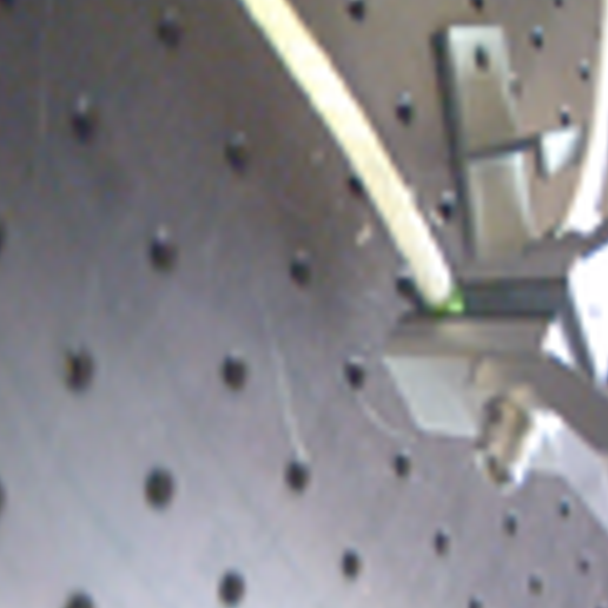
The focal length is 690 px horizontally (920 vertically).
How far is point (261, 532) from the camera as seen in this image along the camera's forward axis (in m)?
0.14

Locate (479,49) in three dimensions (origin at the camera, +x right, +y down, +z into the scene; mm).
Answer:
(53, -58, 200)

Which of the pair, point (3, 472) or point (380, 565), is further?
point (380, 565)

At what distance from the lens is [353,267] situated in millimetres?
165

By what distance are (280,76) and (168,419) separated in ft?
0.21

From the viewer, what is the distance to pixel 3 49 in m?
0.11

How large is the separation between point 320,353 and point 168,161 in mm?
48

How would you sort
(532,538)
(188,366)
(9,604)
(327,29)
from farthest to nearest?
1. (532,538)
2. (327,29)
3. (188,366)
4. (9,604)

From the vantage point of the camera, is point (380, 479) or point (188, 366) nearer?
point (188, 366)

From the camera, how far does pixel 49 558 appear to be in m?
0.12

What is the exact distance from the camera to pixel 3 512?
11.1 centimetres

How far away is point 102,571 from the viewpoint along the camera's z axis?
0.401 feet

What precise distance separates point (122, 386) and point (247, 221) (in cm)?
3.9

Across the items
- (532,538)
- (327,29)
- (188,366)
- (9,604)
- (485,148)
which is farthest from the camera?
(532,538)

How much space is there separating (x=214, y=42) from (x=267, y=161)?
0.02 m

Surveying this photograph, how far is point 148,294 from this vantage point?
0.13 m

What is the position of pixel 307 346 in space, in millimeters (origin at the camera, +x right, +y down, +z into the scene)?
(1, 7, 155)

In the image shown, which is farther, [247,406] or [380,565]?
[380,565]

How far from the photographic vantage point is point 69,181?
122mm

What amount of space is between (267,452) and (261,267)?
30mm

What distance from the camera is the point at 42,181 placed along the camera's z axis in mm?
118

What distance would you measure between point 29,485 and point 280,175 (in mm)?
73

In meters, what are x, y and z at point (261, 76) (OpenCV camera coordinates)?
(-0.009, -0.038, 0.150)
